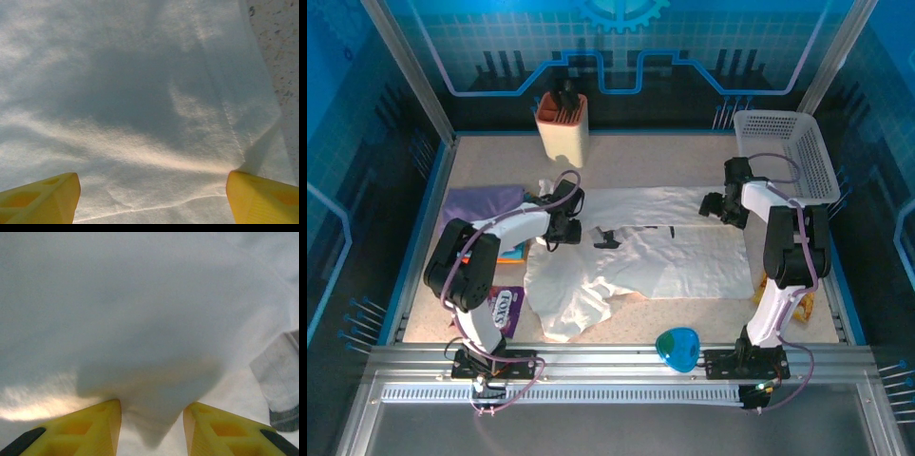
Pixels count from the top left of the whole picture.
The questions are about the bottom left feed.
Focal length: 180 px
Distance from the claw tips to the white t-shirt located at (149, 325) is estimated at 4.7 cm.
